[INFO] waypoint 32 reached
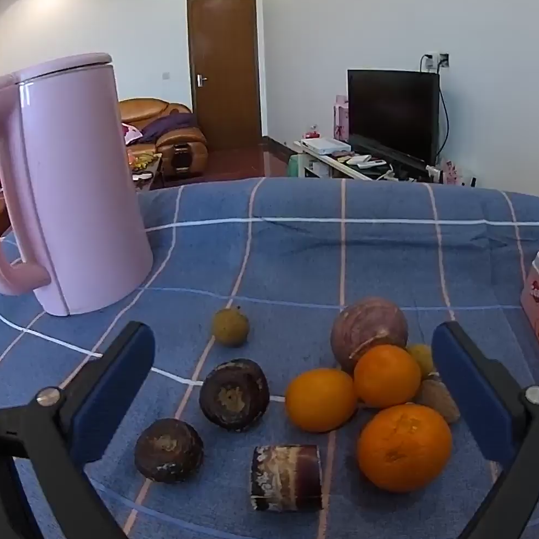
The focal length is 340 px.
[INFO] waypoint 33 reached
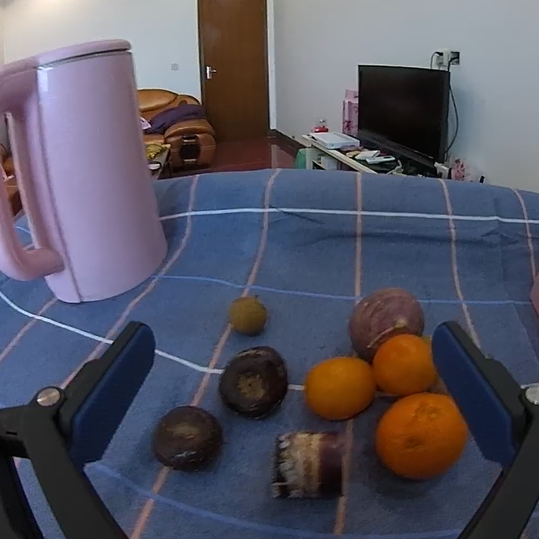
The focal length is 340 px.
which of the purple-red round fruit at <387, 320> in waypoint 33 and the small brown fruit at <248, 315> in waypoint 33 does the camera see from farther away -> The small brown fruit is more distant.
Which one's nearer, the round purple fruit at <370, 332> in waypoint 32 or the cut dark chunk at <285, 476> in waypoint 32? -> The cut dark chunk is closer to the camera.
